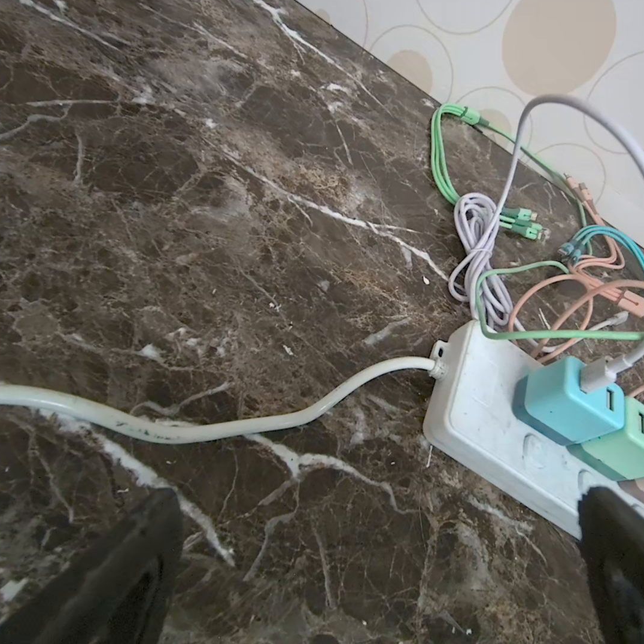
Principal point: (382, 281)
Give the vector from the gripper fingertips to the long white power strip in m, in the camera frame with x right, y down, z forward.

(0.055, 0.024, 0.133)

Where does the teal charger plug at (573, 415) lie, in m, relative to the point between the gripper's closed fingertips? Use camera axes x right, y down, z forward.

(0.107, 0.016, 0.125)

